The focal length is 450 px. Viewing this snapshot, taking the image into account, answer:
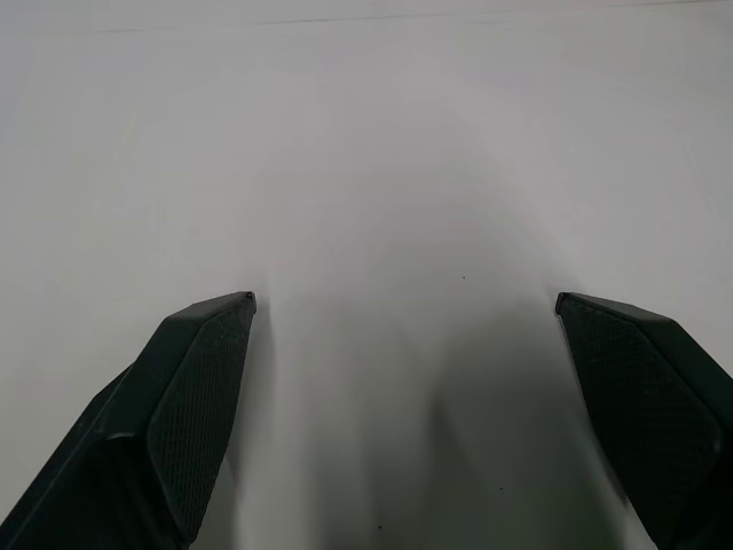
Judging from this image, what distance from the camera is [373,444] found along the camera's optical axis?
88mm

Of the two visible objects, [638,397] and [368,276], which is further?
[368,276]

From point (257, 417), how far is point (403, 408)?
0.098 feet

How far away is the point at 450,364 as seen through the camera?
98 millimetres

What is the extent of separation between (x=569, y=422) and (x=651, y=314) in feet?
0.088

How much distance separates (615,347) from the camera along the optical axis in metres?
0.078

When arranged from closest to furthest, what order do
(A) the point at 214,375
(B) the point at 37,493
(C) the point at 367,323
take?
1. (B) the point at 37,493
2. (A) the point at 214,375
3. (C) the point at 367,323

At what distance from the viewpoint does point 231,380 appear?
0.272 ft

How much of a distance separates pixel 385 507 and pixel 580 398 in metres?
0.045

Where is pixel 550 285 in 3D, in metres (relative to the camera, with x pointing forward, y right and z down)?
(0.111, 0.045, 0.002)

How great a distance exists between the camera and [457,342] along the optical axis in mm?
102

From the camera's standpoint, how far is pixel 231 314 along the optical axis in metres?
0.085

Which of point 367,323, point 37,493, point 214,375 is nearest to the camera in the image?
point 37,493

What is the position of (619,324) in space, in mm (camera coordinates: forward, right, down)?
(77, 44, 8)

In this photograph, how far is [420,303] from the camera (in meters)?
0.108

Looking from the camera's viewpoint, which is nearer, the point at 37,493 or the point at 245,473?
the point at 37,493

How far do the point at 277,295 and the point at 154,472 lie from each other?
57 mm

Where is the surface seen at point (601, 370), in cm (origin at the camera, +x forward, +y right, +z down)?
(8.2, 4.3, 1.7)

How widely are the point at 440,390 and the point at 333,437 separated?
0.94 inches

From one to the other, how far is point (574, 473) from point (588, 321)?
0.095ft

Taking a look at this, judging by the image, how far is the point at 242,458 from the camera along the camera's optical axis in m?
0.087

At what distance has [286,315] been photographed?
0.350ft

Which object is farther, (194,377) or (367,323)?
(367,323)
